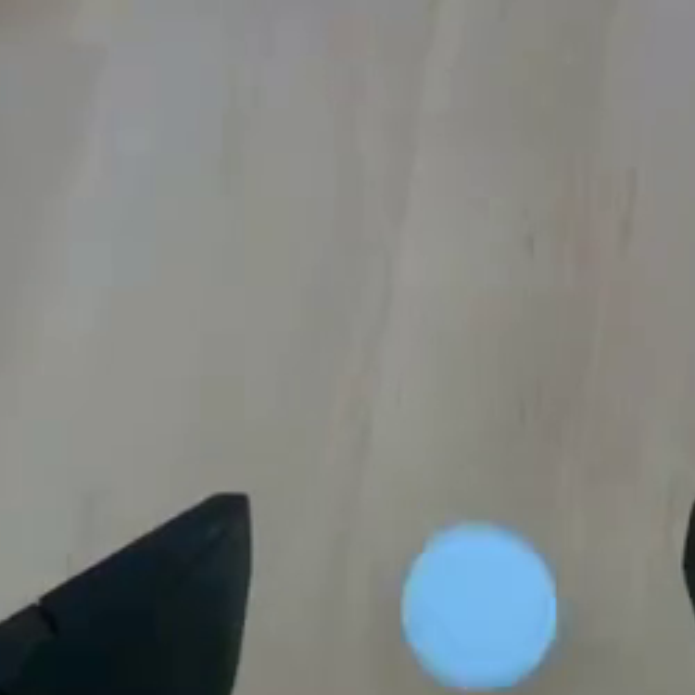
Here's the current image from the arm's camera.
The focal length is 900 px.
width of the small pale-blue-capped medicine bottle ... 3 centimeters
viewer distance to the small pale-blue-capped medicine bottle ... 15 centimeters
